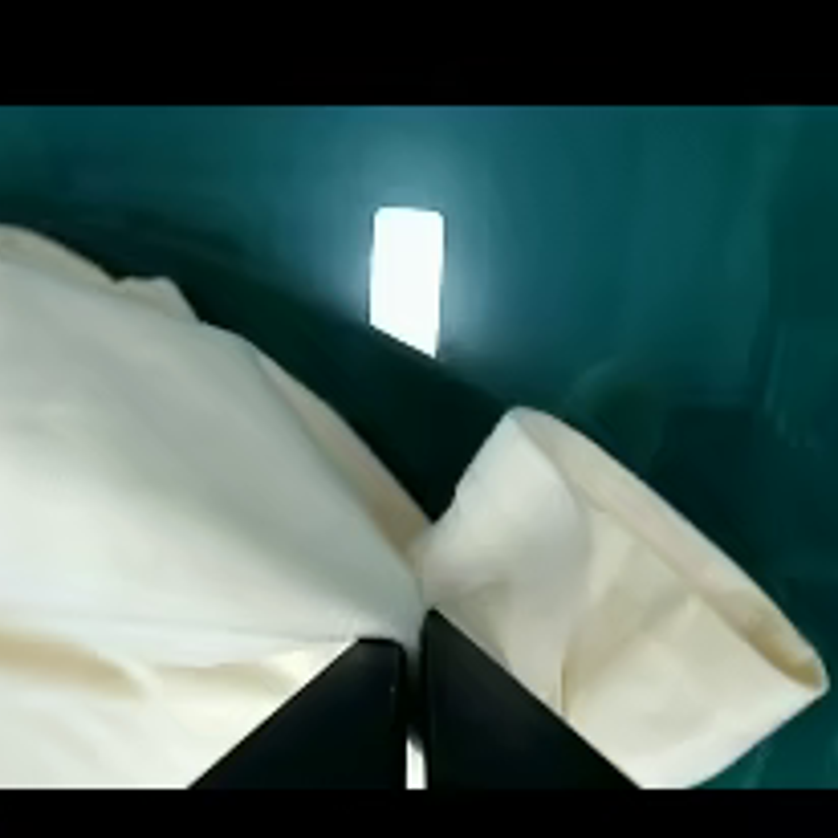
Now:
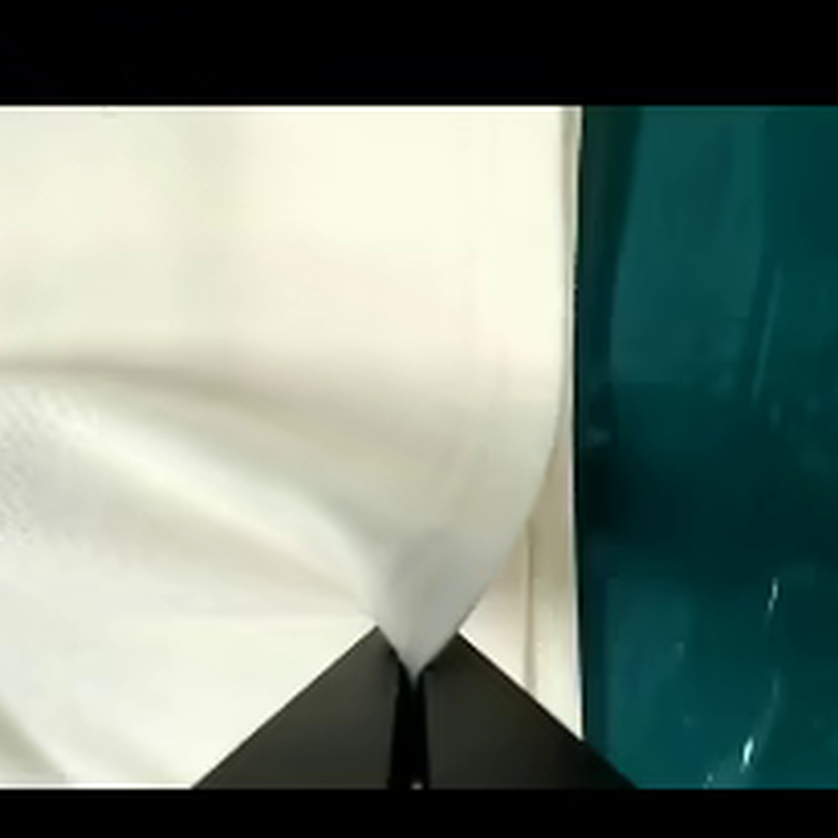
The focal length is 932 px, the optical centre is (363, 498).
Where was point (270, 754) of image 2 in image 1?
on the gripper
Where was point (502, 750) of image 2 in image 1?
on the gripper
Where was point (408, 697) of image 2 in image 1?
on the gripper
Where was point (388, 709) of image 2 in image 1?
on the gripper
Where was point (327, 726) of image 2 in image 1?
on the gripper
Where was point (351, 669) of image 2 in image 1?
on the gripper
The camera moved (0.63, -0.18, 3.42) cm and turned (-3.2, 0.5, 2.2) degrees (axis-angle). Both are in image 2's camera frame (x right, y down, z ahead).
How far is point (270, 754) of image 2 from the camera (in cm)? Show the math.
In image 1: it moves with the camera, so can't triangulate
Depth by eye ≈ 11.1 cm
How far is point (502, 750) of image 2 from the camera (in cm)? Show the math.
In image 1: it moves with the camera, so can't triangulate
Depth by eye ≈ 11.4 cm
